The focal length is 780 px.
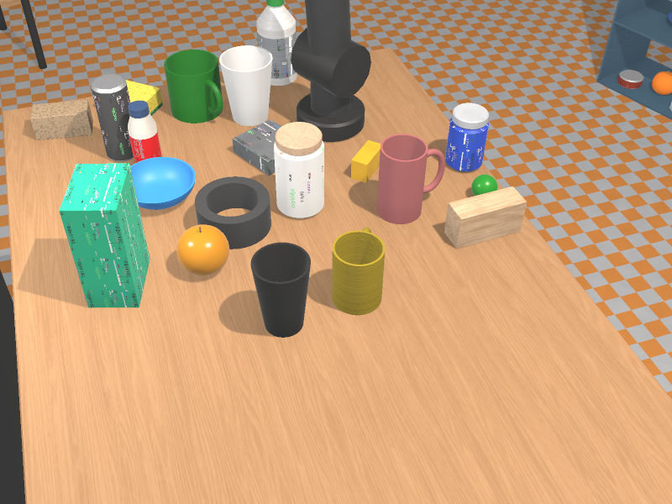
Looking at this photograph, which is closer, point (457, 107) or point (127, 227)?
point (127, 227)

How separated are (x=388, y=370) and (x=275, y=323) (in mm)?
152

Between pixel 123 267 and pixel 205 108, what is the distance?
0.44 meters

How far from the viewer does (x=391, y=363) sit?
3.184 feet

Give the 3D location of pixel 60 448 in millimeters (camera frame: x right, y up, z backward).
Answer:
(-309, -220, -878)

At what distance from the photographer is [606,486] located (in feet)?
2.78

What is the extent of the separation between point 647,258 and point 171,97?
144.8 cm

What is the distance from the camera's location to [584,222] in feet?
7.50

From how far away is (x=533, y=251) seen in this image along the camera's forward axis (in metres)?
1.12

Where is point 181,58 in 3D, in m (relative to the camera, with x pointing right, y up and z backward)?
(-0.267, 0.336, -1.357)

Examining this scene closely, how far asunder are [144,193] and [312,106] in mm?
318

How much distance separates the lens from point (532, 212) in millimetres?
2318

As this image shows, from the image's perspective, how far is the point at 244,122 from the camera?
134.2 centimetres

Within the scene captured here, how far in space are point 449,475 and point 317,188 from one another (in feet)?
1.52

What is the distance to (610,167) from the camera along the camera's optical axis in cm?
248.1

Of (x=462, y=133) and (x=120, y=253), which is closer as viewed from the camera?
(x=120, y=253)

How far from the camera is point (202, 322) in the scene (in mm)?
1016

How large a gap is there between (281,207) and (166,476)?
0.45 meters

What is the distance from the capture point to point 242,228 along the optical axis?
109.6 centimetres

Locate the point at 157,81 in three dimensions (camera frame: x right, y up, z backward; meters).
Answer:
(-0.646, 0.615, -2.835)

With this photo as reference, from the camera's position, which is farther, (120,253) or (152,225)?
(152,225)
